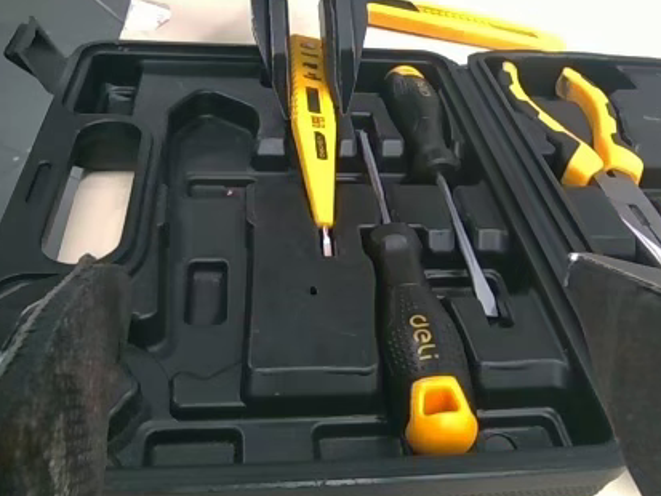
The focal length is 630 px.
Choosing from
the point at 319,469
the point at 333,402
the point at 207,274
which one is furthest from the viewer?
the point at 207,274

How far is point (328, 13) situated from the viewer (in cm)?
26.3

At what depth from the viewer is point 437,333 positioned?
192mm

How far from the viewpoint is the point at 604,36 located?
433 mm

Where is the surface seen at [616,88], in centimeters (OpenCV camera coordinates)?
(15.4, -8.6, 33.9)

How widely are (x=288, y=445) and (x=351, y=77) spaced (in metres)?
0.153

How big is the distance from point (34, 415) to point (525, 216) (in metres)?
0.203

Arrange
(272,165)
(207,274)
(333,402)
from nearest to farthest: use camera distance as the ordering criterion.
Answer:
(333,402), (207,274), (272,165)

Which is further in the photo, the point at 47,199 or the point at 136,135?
the point at 136,135

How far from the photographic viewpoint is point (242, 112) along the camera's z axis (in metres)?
0.289

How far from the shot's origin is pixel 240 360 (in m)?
0.195

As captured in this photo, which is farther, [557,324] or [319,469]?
[557,324]

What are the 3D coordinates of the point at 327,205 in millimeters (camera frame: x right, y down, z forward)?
(-2, -16, 236)

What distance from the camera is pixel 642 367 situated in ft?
0.268

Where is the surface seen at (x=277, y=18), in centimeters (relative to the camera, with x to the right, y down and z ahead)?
(-2.3, -9.7, 26.0)

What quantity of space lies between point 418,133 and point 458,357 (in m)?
0.119

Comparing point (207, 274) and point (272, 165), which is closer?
point (207, 274)

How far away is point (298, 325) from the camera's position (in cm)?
19.7

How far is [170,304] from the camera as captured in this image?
0.212 metres

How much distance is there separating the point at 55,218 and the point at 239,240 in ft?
0.214

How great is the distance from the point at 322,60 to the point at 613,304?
217mm

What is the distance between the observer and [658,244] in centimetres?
23.5

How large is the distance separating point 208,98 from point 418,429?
0.185 meters
